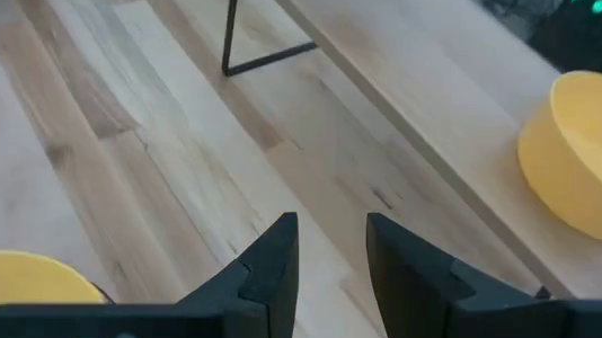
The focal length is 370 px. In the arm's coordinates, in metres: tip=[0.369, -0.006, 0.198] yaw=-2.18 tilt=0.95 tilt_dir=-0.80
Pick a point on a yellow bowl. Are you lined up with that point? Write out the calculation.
Yellow bowl: pixel (587, 139)
Spot straight below the gripper: (240, 329)
Offset right in the image ≈ 0.227 m
Offset up in the image ≈ 0.115 m
Image right, in the arm's axes = (cos(yaw), sin(yaw)) = (cos(-2.18), sin(-2.18)) = (-0.572, -0.820)
Image up, in the arm's axes = (-sin(yaw), cos(yaw)) = (0.820, -0.572)
Move = offset right × image right + offset up × image up = 0.227 × (-0.572, -0.820) + 0.115 × (0.820, -0.572) = (-0.036, -0.252) m
New position = tip + move = (0.369, -0.006) + (-0.036, -0.252) = (0.333, -0.258) m
Length of the move = √((-0.036)² + (-0.252)²) = 0.255 m
Lined up (within 0.02 m)? 0.255 ≥ 0.02, so no
